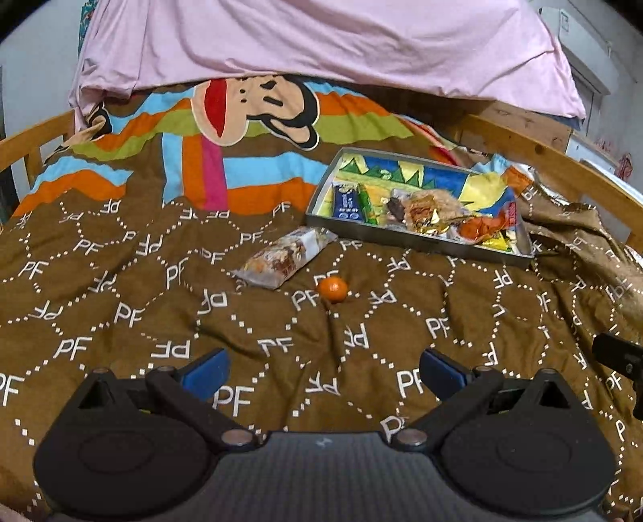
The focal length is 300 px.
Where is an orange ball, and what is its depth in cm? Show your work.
Pixel: (333, 287)
Endpoints: (321, 279), (345, 297)
Size in the image = sqrt((345 - 321)**2 + (297 - 279)**2) = 30 px
Actual size ~ 3.2 cm
Depth = focal length * actual size / size in the image = 300 * 3.2 / 30 = 32.0 cm
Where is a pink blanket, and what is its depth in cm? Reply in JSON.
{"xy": [490, 49], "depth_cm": 55.0}
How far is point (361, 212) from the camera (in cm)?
42.9
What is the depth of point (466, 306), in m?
0.314
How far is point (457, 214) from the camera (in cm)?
44.3
